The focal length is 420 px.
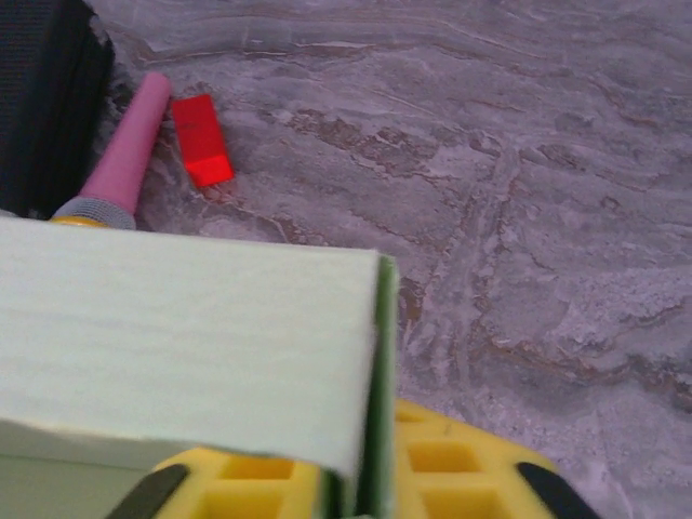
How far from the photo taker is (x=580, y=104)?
1.181 feet

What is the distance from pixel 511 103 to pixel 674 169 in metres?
0.139

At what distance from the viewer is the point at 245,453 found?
2.78 inches

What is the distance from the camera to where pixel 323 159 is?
33.2 centimetres

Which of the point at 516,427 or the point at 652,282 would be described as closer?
the point at 516,427

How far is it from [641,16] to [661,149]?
158 millimetres

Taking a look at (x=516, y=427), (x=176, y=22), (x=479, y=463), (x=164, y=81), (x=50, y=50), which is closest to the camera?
(x=479, y=463)

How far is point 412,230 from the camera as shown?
310 mm

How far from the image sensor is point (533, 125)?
35.0cm

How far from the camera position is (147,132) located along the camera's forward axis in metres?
0.311

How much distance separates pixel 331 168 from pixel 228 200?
0.082 m

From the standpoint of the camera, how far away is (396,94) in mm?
359

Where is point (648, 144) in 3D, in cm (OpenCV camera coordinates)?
(24.9, -9.6, 34.6)

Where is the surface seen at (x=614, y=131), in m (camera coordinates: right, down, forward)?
(0.223, -0.108, 0.350)

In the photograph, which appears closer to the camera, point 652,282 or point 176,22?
point 652,282

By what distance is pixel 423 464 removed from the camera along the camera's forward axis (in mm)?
72

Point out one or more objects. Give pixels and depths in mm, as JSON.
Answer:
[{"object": "red block", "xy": [202, 142], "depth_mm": 299}]

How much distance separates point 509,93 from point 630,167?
4.52 inches
